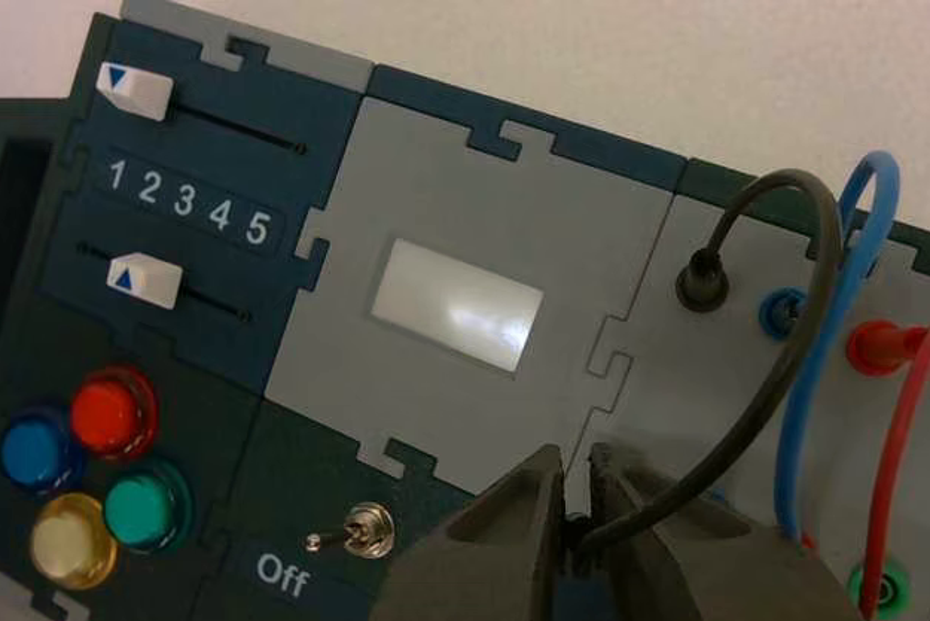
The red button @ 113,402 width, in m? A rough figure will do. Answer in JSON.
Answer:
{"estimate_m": 0.03}
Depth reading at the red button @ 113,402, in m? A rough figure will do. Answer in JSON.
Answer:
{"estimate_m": 0.20}
